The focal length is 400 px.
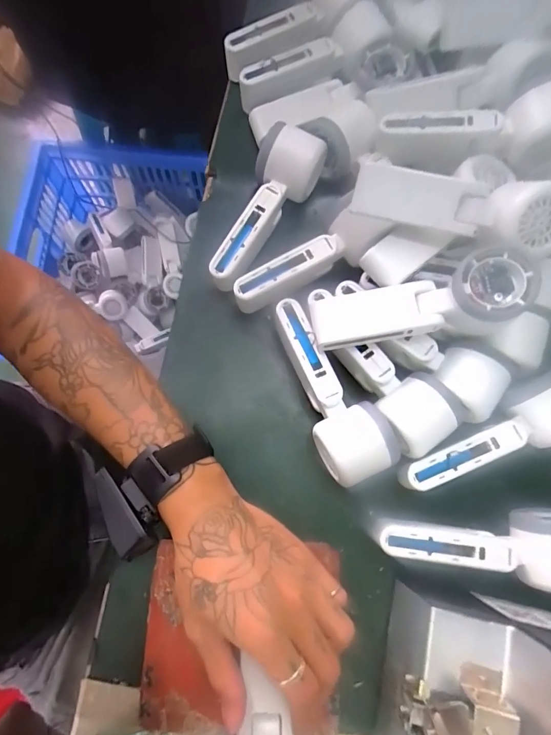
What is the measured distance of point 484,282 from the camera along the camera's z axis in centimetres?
31.6

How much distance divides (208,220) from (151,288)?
0.456 metres

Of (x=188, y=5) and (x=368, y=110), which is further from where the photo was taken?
(x=188, y=5)

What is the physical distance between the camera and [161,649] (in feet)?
0.946

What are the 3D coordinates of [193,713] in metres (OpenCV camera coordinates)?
(-0.059, 0.251, 0.279)

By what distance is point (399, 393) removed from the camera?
345 millimetres

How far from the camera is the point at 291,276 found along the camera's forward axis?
36.9cm

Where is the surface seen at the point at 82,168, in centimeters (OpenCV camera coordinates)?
(-39.1, -40.0, 80.3)

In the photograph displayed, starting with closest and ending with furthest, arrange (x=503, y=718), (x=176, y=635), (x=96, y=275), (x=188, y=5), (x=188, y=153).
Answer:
(x=503, y=718), (x=176, y=635), (x=188, y=5), (x=188, y=153), (x=96, y=275)

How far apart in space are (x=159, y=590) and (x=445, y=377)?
0.285 m

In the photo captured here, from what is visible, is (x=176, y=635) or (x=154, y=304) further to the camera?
(x=154, y=304)

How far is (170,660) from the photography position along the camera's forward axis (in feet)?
0.942

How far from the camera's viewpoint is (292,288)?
15.43 inches

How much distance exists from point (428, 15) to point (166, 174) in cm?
56.3

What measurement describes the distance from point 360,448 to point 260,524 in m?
0.100

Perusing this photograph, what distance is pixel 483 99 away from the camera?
0.392 metres

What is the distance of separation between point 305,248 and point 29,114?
1130 millimetres

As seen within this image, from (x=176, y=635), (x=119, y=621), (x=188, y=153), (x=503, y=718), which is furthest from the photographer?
(x=188, y=153)

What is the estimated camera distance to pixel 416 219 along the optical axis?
0.335 m

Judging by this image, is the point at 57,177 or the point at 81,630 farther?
the point at 57,177

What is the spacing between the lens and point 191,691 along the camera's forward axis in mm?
283

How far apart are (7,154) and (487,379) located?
1.360 metres

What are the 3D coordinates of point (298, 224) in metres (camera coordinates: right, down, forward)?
(0.023, -0.151, 0.434)
